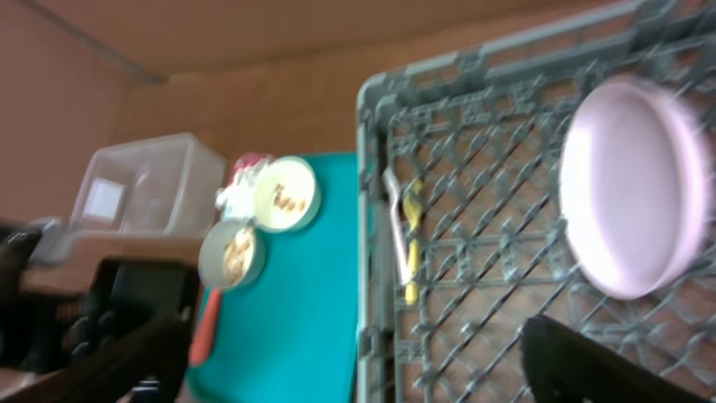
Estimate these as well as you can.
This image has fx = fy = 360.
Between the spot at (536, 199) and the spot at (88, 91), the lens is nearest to the spot at (536, 199).
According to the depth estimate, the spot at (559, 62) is 43.6cm from the camera.
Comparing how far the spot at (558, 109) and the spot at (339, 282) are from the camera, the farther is the spot at (339, 282).
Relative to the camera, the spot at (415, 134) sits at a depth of 53.2cm.
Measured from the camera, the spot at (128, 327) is 33.9cm away.
